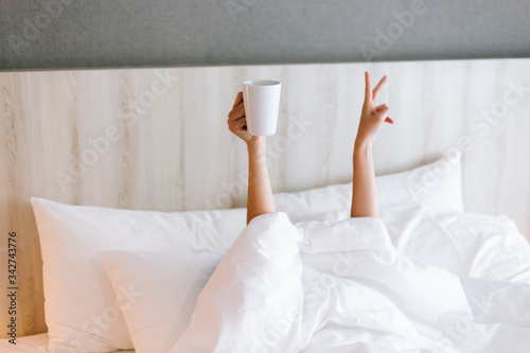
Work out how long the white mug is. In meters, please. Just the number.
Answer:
0.11
